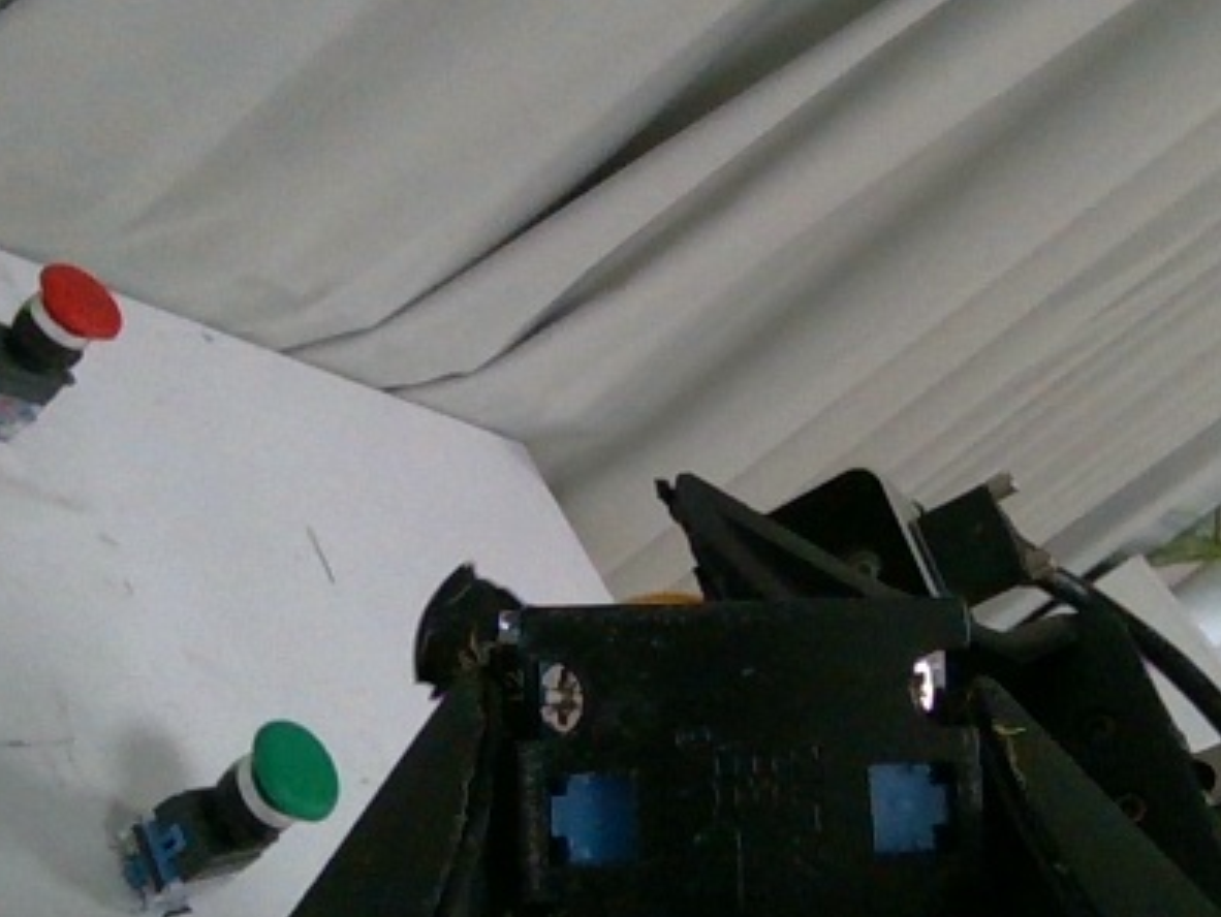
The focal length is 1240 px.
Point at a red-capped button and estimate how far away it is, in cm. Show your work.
Location: (82, 302)
Opposite edges: (44, 268), (112, 336)
Size in the image = √((112 − 44)² + (336 − 268)²) = 96 px
Real size ≈ 3.7 cm
Depth = focal length × real size / size in the image = 1240 × 3.7 / 96 = 47.8 cm
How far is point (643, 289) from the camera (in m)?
0.89
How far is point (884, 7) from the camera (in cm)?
74.9
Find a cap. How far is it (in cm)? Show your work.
Location: (295, 772)
Opposite edges: (256, 734), (330, 809)
Size in the image = √((330 − 256)² + (809 − 734)²) = 105 px
Real size ≈ 3.7 cm
Depth = focal length × real size / size in the image = 1240 × 3.7 / 105 = 43.7 cm
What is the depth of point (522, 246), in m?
0.79
